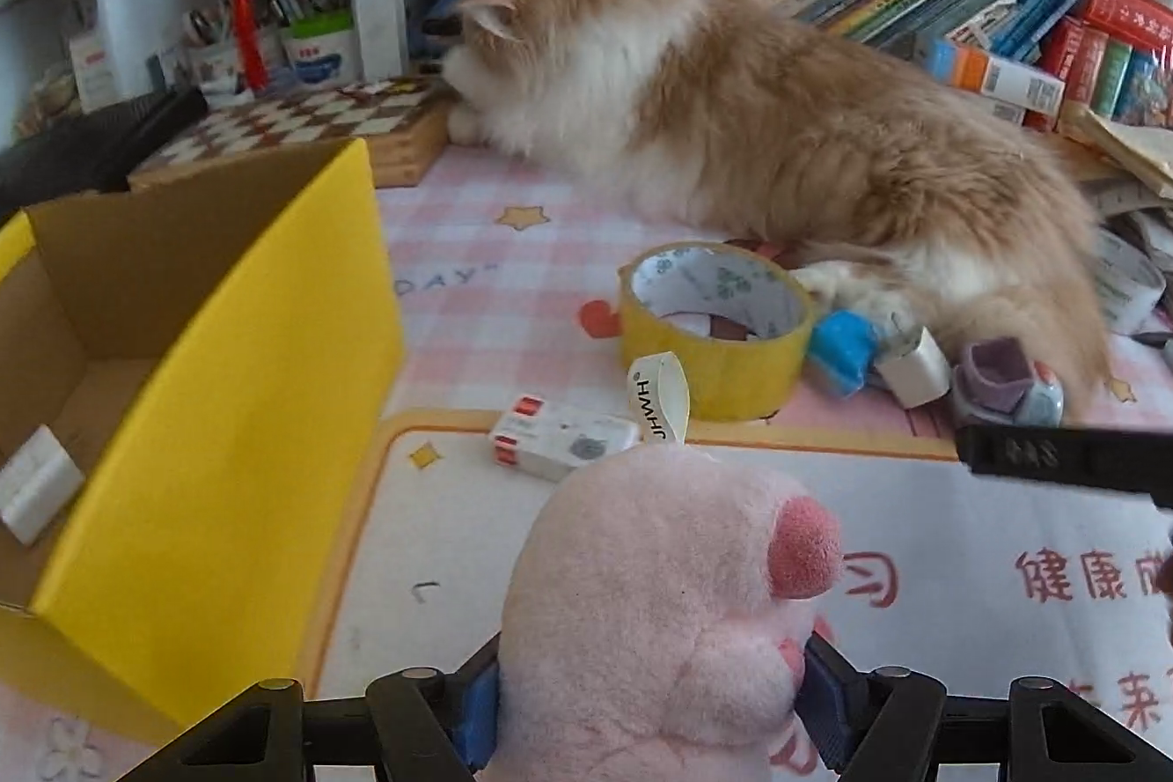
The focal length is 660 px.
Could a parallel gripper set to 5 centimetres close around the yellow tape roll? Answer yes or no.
No
